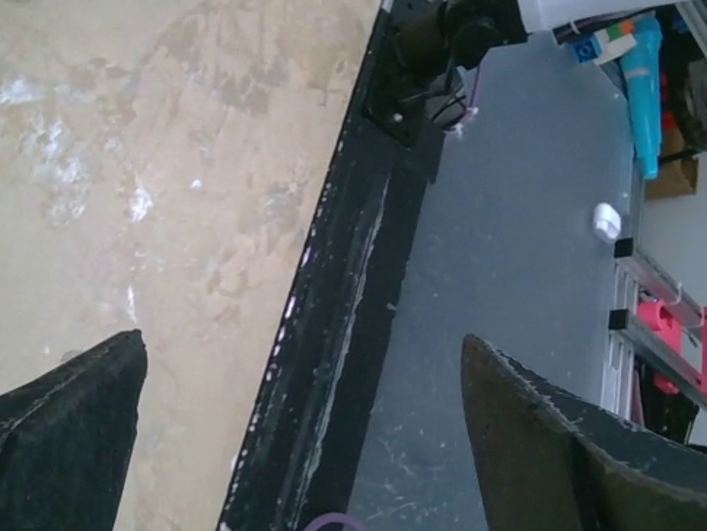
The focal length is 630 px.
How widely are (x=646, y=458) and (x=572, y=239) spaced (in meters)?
0.796

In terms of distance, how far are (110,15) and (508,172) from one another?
480 millimetres

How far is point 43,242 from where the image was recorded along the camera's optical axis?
0.378m

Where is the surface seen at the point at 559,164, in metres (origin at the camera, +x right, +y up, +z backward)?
(0.272, 0.135, -0.836)

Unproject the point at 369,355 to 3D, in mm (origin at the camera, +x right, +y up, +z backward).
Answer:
(13, -78, -549)

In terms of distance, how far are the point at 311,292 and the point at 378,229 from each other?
100mm

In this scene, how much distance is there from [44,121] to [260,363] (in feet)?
0.743

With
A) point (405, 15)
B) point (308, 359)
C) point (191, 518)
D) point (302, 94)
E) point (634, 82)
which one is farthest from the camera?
point (634, 82)

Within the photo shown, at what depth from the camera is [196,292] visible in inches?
17.66

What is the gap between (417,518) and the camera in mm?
563

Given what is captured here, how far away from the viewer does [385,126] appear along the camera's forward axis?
1.966 ft

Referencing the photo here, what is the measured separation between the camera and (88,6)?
41.6cm

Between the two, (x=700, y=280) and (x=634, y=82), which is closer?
(x=634, y=82)

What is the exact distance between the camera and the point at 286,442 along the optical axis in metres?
0.481

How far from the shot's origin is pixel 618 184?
95.7cm

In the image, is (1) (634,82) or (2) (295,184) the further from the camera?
(1) (634,82)

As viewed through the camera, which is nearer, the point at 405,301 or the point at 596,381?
the point at 405,301

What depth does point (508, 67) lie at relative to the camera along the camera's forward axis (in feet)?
2.555

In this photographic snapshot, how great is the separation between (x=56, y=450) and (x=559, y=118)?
0.855m

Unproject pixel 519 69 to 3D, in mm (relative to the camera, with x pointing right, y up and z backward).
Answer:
(213, 252, -801)

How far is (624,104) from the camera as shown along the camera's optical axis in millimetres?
1015

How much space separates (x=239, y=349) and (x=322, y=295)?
9.2cm

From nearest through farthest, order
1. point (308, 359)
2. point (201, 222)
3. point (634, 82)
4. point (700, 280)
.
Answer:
point (201, 222)
point (308, 359)
point (634, 82)
point (700, 280)
